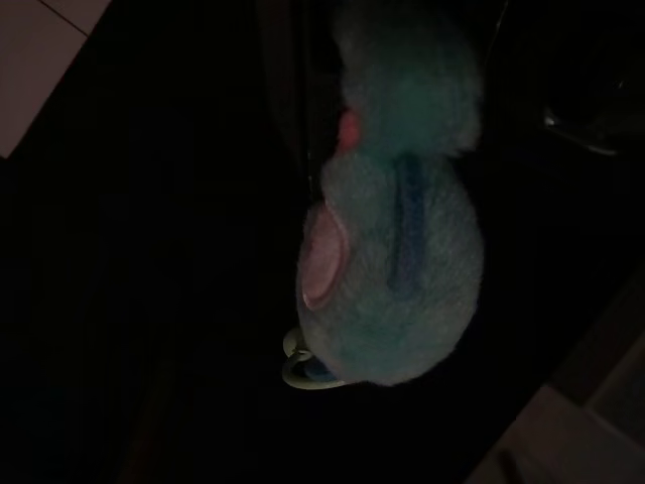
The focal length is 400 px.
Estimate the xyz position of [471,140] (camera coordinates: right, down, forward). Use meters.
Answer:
(0.025, -0.019, 0.067)

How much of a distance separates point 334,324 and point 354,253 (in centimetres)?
1.4

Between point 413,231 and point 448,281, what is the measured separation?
12 mm

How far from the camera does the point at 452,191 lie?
0.066 meters

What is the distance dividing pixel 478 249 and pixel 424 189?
0.019 m

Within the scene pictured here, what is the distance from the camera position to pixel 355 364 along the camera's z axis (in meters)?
0.076

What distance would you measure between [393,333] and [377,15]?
5.5 centimetres

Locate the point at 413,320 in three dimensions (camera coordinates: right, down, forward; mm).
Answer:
(15, 11, 68)

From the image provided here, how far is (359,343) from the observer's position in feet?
0.236

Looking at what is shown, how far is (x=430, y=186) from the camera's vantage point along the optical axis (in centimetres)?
6.4

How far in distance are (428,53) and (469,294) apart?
4.2cm

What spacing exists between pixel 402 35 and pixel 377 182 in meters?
0.025

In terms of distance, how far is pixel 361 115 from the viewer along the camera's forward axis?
0.217 ft

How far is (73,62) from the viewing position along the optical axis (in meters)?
0.646

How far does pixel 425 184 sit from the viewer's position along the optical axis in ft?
0.209

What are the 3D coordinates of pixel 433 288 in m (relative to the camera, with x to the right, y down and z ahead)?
(0.018, 0.006, 0.067)

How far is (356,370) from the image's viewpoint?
78 millimetres

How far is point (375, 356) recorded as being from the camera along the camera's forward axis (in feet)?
0.241
